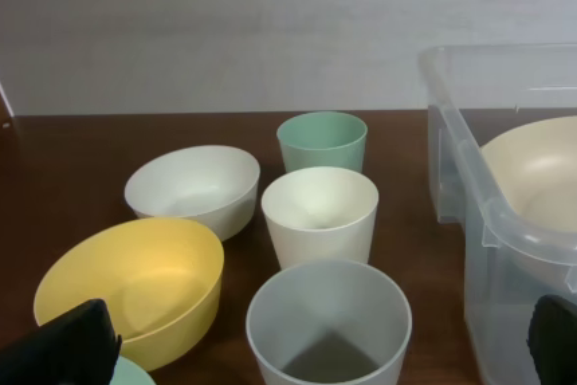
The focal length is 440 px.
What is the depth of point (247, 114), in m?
0.63
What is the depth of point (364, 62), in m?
0.60
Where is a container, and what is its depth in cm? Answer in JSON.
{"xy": [501, 86], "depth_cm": 39.9}
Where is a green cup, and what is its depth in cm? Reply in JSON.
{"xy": [321, 137], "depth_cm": 41.0}
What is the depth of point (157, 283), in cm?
33.8
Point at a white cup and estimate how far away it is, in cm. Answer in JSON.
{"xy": [318, 201], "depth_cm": 33.1}
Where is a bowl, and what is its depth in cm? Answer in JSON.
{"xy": [145, 266], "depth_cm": 34.2}
